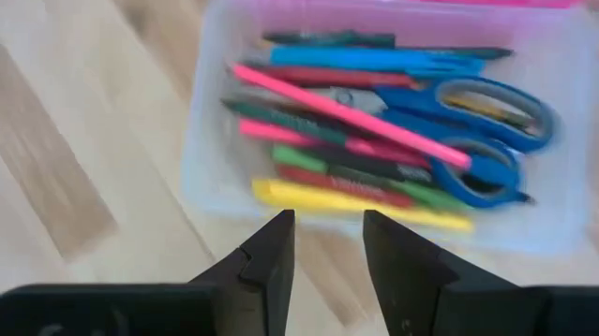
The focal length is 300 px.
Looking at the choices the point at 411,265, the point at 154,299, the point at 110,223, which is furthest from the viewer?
the point at 110,223

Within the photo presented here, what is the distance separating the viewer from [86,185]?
0.218 meters

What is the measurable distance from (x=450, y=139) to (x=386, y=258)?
0.112 meters

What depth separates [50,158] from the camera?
0.223m

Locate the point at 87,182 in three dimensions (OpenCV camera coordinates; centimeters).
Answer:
(-15.4, 1.0, 21.9)

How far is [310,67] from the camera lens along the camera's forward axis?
0.190 m

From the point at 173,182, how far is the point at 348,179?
121 millimetres

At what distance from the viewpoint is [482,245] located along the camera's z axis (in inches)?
7.41

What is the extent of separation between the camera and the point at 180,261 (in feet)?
0.676

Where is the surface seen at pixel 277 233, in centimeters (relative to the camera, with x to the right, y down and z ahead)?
(-0.6, 1.8, 8.3)

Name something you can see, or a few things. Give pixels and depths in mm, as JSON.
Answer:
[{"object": "blue-handled scissors", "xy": [487, 139], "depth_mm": 168}, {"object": "school supplies", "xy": [376, 139], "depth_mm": 177}]

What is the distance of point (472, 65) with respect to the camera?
0.179 meters

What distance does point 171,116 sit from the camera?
21.7cm

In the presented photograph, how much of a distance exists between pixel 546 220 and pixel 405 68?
129mm

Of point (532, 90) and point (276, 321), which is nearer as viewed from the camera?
point (276, 321)

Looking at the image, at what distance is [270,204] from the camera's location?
20.1 centimetres

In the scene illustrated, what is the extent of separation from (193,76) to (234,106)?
47mm

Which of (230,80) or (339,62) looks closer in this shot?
(339,62)
